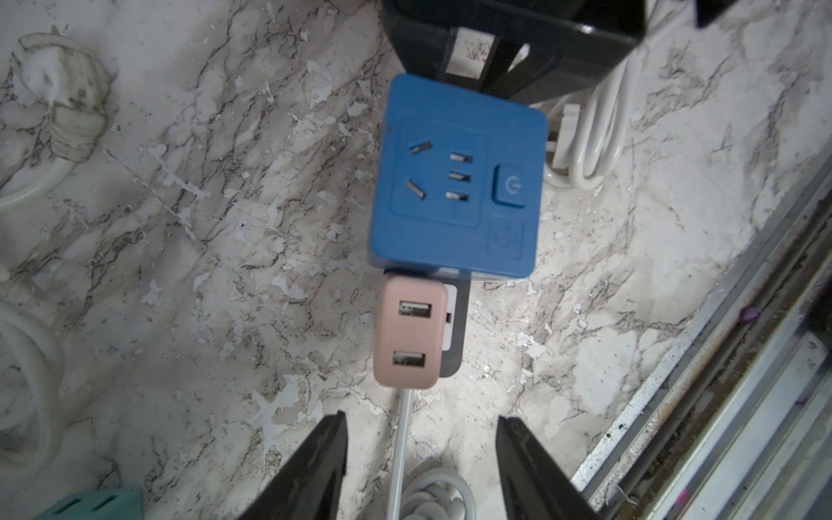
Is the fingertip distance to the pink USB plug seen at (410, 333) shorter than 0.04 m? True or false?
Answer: True.
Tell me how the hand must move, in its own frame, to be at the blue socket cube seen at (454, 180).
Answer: 0.011 m to the right, 0.068 m up, 0.034 m forward.
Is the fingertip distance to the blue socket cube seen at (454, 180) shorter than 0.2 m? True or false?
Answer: True.
